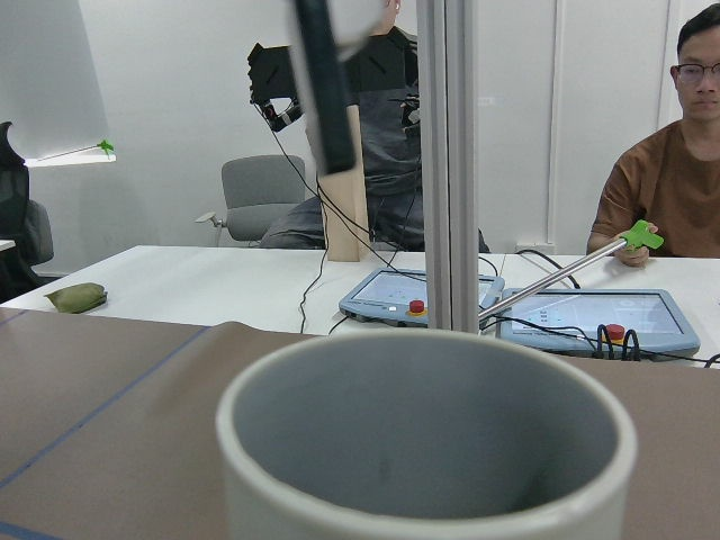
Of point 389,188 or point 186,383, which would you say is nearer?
point 186,383

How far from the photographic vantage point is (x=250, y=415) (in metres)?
0.13

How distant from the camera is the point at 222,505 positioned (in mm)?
468

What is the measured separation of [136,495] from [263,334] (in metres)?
0.32

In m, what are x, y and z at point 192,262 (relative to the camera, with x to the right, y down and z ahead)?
(-0.492, -0.016, 1.519)

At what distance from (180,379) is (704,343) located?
2.663ft

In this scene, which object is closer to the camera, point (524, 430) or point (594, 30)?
point (524, 430)

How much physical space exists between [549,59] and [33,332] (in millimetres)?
2159

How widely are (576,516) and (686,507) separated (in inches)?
17.04

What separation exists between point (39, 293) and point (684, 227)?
167.5 centimetres

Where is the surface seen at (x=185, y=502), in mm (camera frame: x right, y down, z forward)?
(-161, 214, 475)

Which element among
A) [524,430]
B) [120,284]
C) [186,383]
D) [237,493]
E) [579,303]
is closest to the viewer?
[237,493]

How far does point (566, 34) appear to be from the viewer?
2.17 meters

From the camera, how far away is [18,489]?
0.51 meters

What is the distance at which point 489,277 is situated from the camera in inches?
43.85

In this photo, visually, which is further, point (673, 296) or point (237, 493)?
point (673, 296)

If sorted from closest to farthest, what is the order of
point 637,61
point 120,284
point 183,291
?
point 183,291 < point 120,284 < point 637,61

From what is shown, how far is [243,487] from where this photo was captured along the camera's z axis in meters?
0.09

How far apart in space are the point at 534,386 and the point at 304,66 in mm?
95

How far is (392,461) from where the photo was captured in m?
0.15

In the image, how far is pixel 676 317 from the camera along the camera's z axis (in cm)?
86.6

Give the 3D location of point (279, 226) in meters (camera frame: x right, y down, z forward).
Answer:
(-0.253, -0.129, 1.606)

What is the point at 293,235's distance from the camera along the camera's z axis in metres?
1.57
